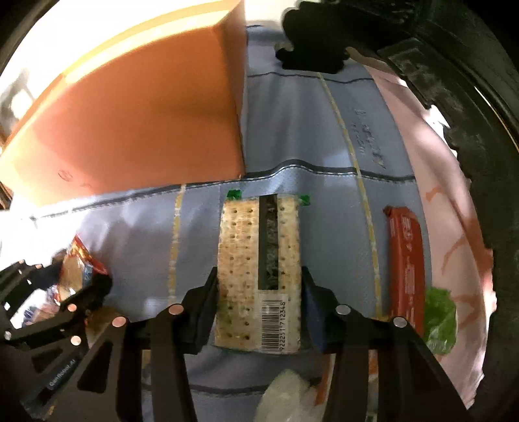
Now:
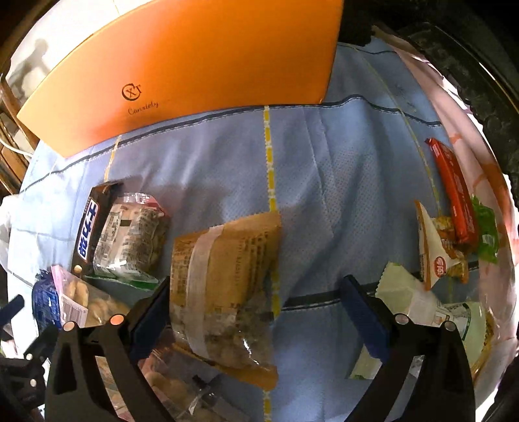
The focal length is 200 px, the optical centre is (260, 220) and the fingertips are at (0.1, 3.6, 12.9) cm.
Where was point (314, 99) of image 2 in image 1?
[235, 176]
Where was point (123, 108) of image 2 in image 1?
[64, 184]
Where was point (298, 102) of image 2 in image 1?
[216, 179]
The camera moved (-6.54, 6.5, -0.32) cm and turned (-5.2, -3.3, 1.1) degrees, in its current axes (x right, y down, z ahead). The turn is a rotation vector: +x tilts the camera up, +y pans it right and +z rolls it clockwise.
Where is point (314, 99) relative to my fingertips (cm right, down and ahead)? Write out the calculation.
In image 1: (235, 176)
Lens distortion: too large to triangulate
Depth by eye ~ 15.8 cm
Right of the camera ~ 5.1 cm
Down from the camera ~ -11.4 cm
From the fingertips = (right, down, depth) - fingertips = (5.1, -11.4, 15.8) - (0.1, 3.6, 12.9) = (5.0, -15.0, 2.9) cm
Between the fingers? no
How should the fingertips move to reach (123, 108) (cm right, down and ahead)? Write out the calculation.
In image 1: (64, 184)
Lens distortion: too large to triangulate
Depth by eye ~ 14.1 cm
Right of the camera ~ -13.8 cm
Down from the camera ~ -11.3 cm
From the fingertips = (right, down, depth) - fingertips = (-13.8, -11.3, 14.1) - (0.1, 3.6, 12.9) = (-13.9, -14.9, 1.2) cm
Between the fingers? no
